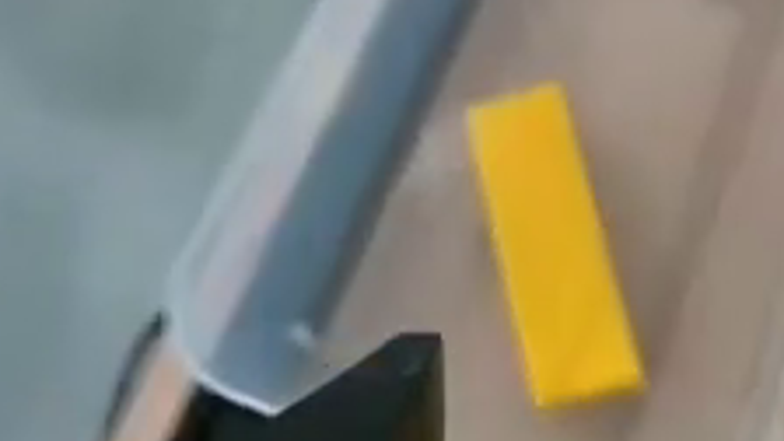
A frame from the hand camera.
Prompt: Estimate the width of the yellow block at (565, 295): is it below 7 cm? Return a boolean.
Response: True

Prompt: Tell me: right or left, which way does the yellow block at (565, 295) have to move to be centred across the width of the photo?
Response: Left.

